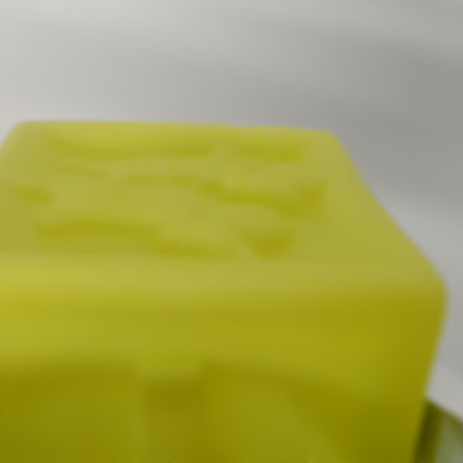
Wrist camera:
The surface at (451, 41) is 0.0 cm above the table.
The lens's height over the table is 33.8 cm.
